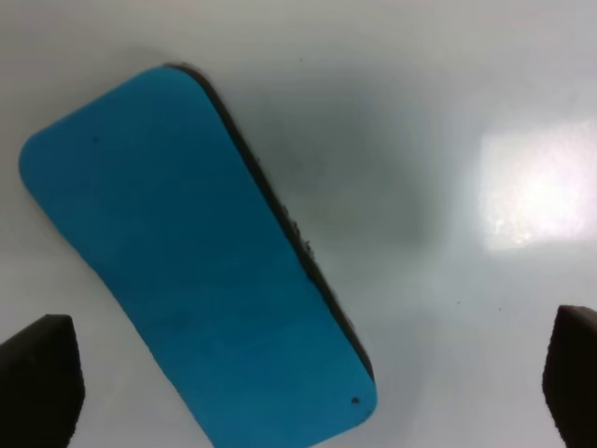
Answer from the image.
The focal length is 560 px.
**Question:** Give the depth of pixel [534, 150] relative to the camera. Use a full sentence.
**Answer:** In this image, the depth of pixel [534, 150] is roughly 15.6 cm.

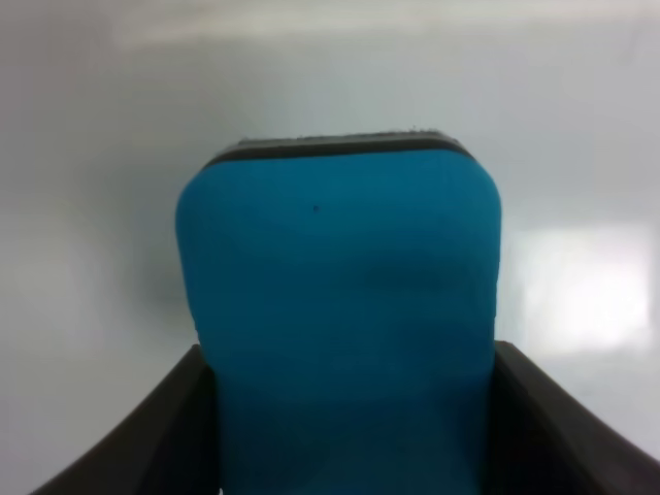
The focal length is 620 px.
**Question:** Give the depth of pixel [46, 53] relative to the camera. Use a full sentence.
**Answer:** In this image, the depth of pixel [46, 53] is roughly 22.0 cm.

